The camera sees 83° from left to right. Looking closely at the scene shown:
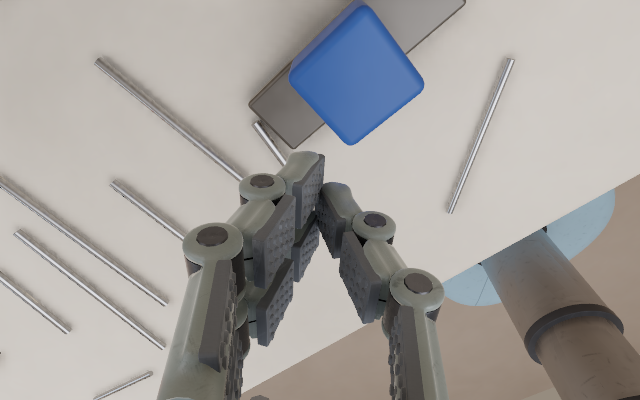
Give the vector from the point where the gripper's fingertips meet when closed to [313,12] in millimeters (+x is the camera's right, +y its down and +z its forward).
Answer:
(-3, -119, 77)

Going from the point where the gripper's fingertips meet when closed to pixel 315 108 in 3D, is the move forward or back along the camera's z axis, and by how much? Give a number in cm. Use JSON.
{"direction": "forward", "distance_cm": 3.5}

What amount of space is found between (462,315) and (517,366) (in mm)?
465

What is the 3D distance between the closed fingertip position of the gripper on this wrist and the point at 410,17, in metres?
0.14

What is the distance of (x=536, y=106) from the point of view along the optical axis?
0.25 metres

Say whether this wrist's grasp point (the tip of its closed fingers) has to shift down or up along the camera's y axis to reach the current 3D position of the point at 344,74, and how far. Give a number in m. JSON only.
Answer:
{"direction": "up", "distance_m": 0.063}

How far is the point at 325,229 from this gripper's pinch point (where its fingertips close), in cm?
1.0

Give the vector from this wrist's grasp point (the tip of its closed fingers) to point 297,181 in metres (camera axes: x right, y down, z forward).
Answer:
(-0.007, -0.010, -0.026)

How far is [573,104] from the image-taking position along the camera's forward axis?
0.25 m

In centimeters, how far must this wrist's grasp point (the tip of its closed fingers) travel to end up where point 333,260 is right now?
19.2

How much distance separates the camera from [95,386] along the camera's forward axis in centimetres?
44.1

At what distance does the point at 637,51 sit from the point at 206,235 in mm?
291

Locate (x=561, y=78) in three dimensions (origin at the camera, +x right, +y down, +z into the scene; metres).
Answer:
(0.161, -0.081, 0.243)

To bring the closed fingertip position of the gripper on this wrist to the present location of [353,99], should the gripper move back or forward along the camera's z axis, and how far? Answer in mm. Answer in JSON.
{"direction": "forward", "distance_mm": 31}

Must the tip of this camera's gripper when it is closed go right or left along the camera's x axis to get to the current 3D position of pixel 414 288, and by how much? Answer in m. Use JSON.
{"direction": "right", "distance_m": 0.026}

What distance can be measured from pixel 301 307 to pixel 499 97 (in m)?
0.25

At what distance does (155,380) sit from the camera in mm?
433

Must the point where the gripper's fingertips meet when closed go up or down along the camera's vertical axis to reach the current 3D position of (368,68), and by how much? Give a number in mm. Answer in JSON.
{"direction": "up", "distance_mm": 65}

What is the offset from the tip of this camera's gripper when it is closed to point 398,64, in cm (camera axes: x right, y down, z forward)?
(3.7, -6.6, 2.2)

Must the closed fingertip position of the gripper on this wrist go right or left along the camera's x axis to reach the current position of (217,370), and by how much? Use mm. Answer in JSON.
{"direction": "left", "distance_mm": 18}
